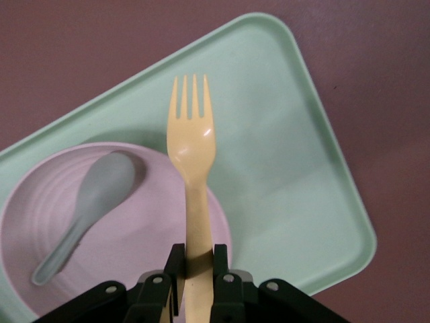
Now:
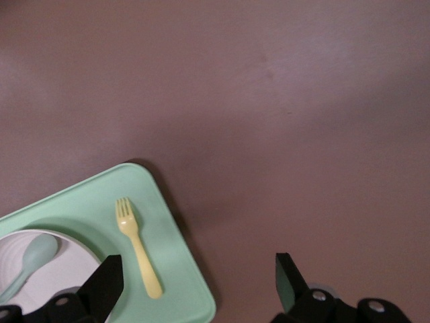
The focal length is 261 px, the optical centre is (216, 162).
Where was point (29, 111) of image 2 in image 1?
out of view
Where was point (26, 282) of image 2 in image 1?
[79, 245]
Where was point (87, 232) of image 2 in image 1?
hidden
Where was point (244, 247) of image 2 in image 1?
[413, 149]
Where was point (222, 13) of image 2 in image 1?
out of view
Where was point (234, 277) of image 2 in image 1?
[394, 198]
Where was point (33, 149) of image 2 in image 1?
[79, 11]
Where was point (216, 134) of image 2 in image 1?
out of view
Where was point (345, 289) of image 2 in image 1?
out of view
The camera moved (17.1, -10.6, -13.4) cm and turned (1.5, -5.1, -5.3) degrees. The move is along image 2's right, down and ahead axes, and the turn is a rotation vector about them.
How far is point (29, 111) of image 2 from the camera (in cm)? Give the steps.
Same point in image 1: out of view, so can't triangulate
Estimated depth ~ 34.0 cm
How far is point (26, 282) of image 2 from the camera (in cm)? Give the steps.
Same point in image 1: (79, 245)
Lens distortion: small
With the camera's turn undone = (79, 245) rotated by (-1.5, 5.1, 5.3) degrees = (99, 237)
Disparity in x = 99 - 26 = 73 px
Pixels from centre = 99 - 216 = -117 px
Depth = (focal length * move right - pixels from centre * move ahead) / disparity = (261 * 17.1 - (-117) * (-13.4)) / 73 = (4463.1 - 1567.8) / 73 = 2895.3 / 73 = 39.7 cm
